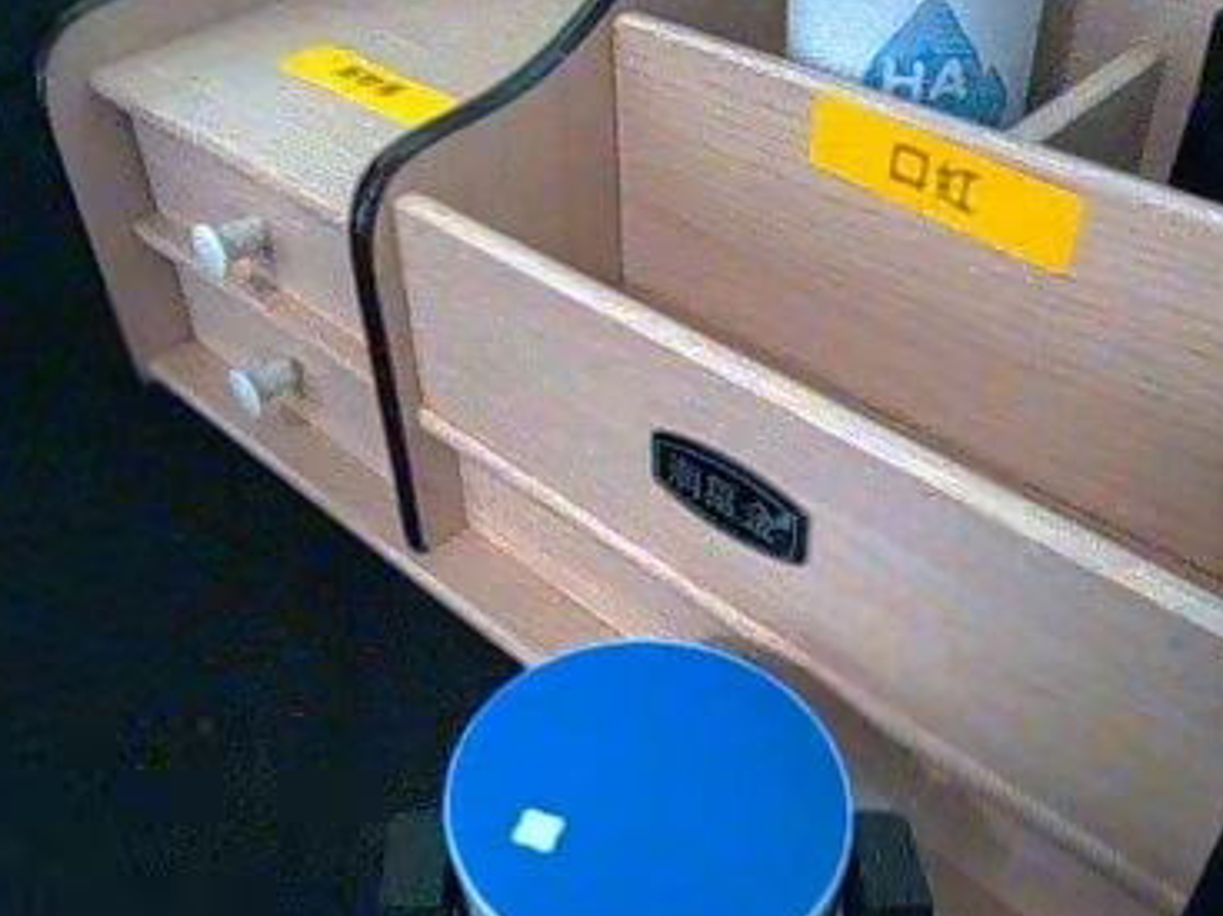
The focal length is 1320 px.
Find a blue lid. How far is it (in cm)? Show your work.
Pixel: (651, 814)
Opposite edges: (444, 812), (851, 812)
Size in the image = 851 - 444 = 407 px
Actual size ≈ 4.7 cm
Depth = focal length · actual size / size in the image = 1320 · 4.7 / 407 = 15.2 cm
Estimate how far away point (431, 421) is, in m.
0.255
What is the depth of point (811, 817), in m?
0.150
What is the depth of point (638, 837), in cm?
14.9
